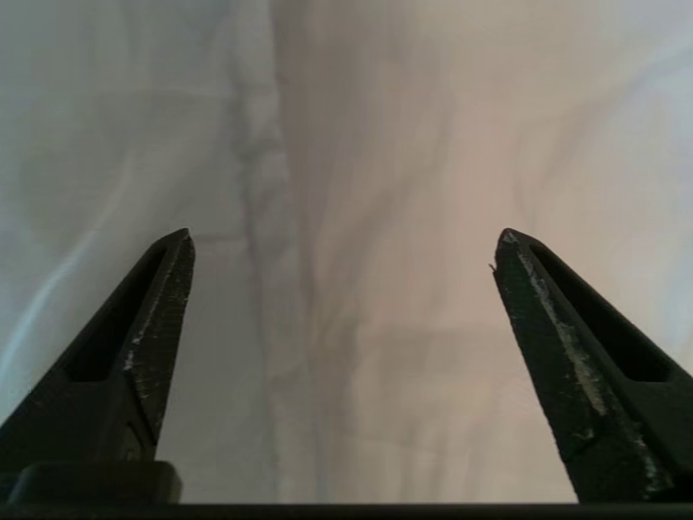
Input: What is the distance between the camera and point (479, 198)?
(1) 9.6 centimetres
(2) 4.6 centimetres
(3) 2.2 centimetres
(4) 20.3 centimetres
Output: 4
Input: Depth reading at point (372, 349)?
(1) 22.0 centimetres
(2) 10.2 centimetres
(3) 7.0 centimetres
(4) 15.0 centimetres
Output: 1
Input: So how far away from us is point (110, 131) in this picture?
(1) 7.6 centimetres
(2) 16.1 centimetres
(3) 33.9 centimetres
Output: 2
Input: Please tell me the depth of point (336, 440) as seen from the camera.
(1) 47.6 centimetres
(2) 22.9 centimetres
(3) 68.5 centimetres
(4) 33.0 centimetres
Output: 2
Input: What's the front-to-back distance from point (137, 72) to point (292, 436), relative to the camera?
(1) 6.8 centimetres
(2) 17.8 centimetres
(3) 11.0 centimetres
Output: 1
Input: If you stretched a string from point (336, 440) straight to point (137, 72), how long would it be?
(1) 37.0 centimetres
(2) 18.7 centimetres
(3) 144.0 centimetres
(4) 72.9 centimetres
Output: 2
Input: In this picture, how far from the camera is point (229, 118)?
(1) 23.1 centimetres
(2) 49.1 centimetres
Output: 1
